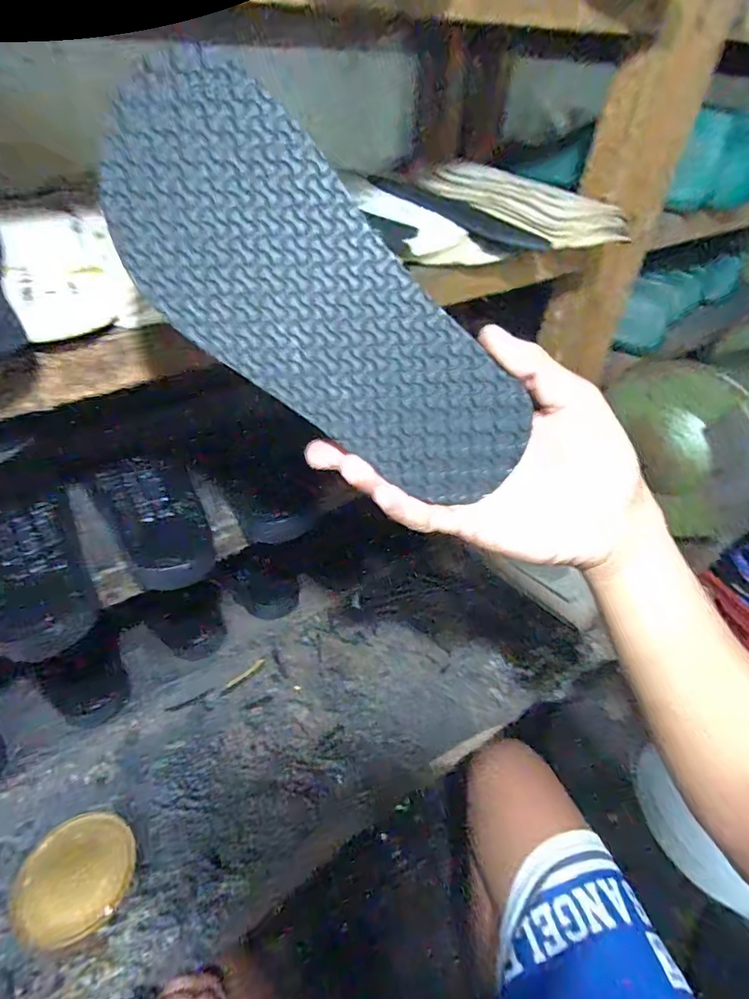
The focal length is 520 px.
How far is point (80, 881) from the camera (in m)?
0.439
